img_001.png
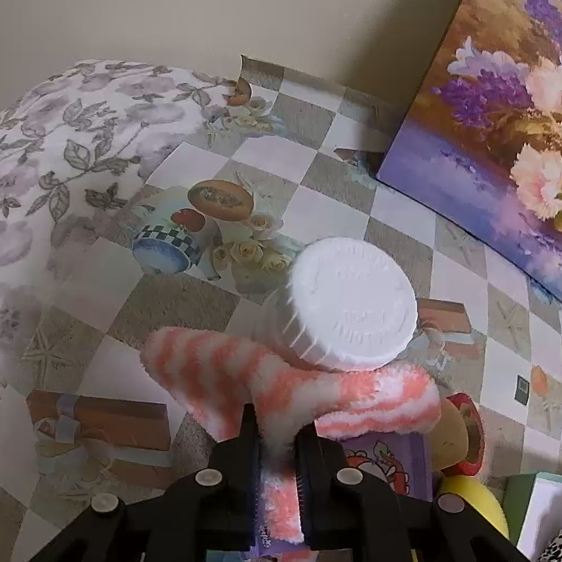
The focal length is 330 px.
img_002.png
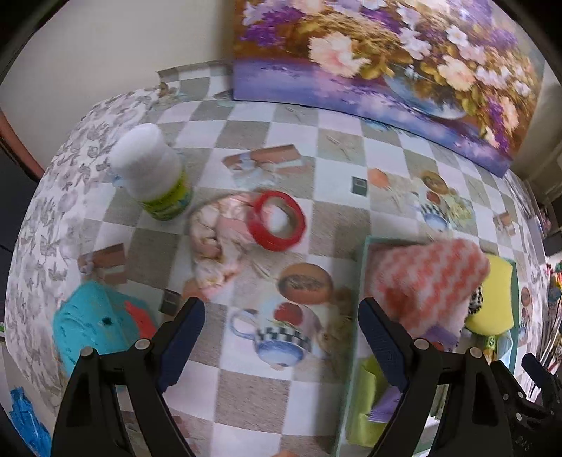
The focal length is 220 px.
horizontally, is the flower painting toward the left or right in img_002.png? right
